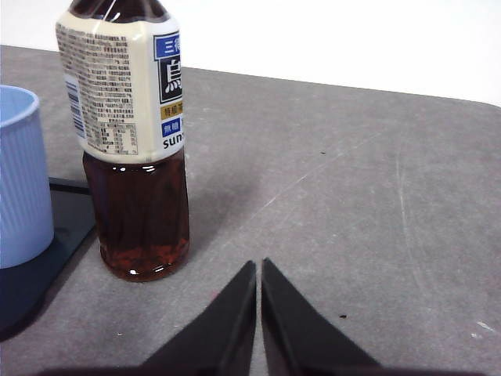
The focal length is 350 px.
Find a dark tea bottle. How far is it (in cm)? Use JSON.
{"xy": [120, 51], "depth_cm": 16.5}
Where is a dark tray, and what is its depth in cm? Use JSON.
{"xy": [25, 282], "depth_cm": 23.3}
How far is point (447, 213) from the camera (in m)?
0.356
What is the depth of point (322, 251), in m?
0.295
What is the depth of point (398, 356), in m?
0.223
